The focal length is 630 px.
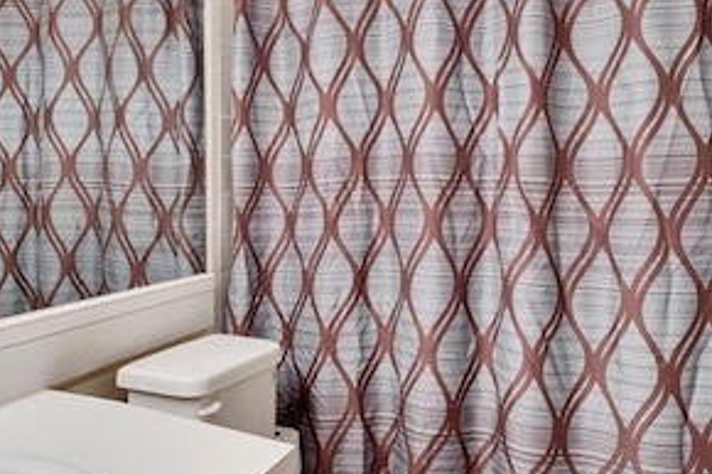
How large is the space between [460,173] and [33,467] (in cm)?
115

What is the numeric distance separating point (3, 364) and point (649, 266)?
1.32m

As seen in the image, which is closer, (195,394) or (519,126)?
(195,394)

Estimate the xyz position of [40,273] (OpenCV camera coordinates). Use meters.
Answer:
(-0.64, 0.07, 1.19)

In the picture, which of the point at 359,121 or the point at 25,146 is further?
the point at 359,121

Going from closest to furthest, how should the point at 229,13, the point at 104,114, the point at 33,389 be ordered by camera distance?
the point at 33,389
the point at 104,114
the point at 229,13

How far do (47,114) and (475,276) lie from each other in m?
1.07

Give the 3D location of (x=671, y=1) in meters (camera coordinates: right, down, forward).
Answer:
(0.67, -0.52, 1.43)

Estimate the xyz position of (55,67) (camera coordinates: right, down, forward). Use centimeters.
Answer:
(-66, -37, 127)

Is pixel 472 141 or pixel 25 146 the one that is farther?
pixel 472 141

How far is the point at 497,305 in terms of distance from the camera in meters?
1.57

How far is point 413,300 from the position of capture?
1601mm

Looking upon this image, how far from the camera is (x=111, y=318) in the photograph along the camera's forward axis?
4.22 feet

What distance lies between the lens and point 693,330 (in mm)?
1475

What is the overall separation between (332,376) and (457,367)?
0.32 m

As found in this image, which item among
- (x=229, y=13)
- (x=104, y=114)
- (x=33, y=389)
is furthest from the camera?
(x=229, y=13)

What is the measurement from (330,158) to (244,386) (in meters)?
0.62

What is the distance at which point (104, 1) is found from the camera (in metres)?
1.37

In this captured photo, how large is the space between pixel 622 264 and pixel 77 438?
3.88ft

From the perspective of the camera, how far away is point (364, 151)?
5.35ft

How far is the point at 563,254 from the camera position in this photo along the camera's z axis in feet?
5.06

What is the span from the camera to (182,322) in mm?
1553

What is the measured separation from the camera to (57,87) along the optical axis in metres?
1.27
